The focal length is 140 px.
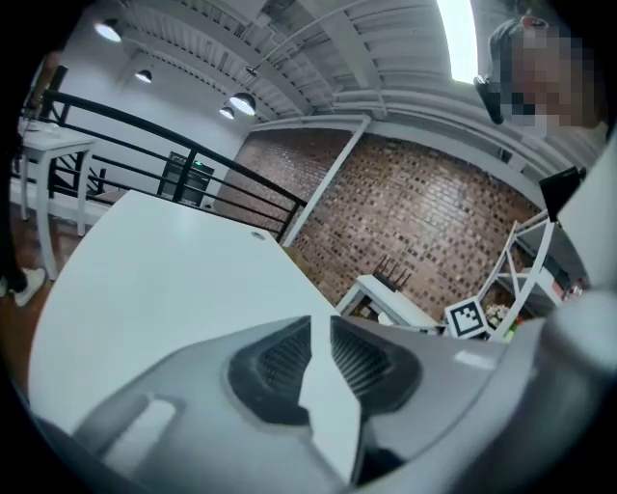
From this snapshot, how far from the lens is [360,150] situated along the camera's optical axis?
1.69 metres

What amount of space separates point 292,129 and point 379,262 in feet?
10.56

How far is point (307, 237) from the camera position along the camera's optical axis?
1947 mm

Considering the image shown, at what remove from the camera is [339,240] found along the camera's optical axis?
1.67m

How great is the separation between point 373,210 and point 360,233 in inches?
11.19

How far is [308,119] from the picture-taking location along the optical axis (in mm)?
2248

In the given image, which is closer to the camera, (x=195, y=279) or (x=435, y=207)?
(x=195, y=279)

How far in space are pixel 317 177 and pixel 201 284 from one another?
2116mm

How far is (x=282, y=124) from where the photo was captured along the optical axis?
9.657ft

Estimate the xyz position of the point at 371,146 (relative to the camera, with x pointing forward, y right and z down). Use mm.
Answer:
(1599, 760, -1266)

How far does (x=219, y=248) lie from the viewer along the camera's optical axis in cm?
35.4

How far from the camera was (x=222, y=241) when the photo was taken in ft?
1.28

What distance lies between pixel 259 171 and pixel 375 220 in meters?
2.90

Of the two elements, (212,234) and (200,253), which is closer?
(200,253)

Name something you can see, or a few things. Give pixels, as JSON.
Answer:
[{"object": "white tabletop", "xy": [154, 280]}]

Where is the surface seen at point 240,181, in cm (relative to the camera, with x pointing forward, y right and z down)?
(362.2, -201.2, -172.8)

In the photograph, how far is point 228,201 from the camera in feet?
4.39

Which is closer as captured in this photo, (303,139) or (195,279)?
(195,279)
